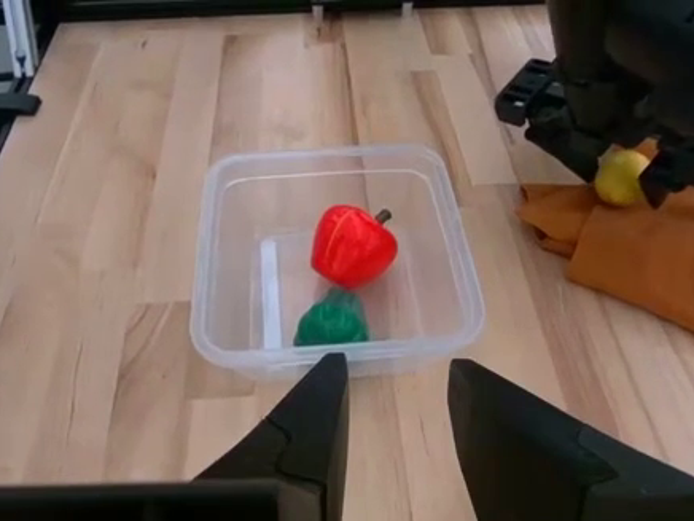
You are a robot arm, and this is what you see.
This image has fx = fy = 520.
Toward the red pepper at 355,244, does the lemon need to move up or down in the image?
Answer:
down
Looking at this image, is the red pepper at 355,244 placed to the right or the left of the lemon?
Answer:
left
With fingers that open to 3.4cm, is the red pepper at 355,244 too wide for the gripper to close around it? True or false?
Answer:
true
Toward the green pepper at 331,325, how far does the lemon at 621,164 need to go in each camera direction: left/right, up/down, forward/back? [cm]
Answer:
left 22.9, down 12.2 and back 9.4
